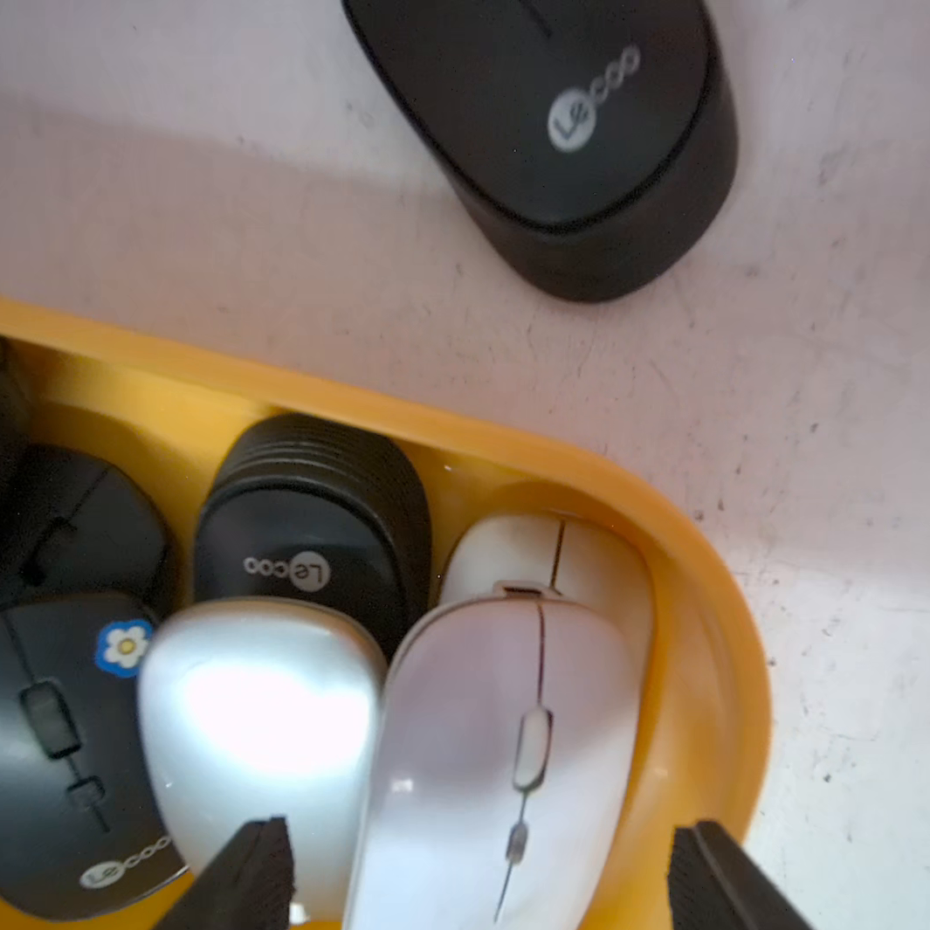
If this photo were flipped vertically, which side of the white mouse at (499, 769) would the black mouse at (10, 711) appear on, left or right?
Left.
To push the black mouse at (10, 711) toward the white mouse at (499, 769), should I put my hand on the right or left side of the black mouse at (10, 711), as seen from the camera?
Left.
